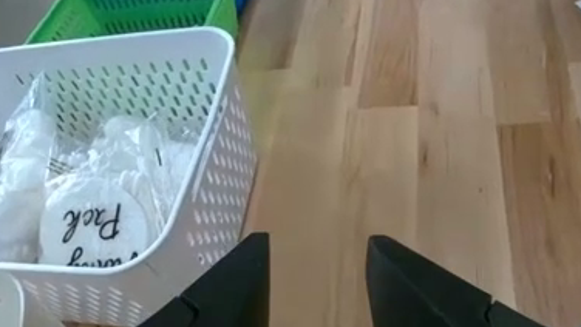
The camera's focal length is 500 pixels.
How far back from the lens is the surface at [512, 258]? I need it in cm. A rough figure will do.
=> 24 centimeters
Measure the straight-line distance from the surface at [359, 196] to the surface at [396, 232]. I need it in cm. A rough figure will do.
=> 3 centimeters
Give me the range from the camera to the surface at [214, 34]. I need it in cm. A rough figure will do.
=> 26 centimeters
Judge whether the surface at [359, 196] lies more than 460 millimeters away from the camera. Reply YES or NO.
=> NO
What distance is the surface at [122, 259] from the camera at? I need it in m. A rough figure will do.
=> 0.25 meters
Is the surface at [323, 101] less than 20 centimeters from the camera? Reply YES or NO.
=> NO
